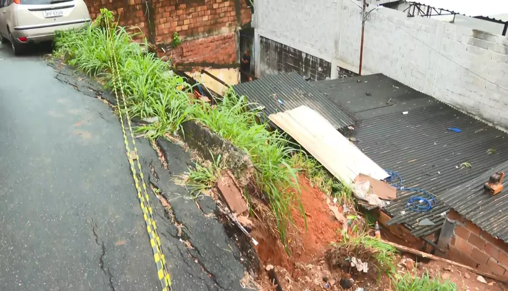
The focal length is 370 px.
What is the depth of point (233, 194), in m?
3.574
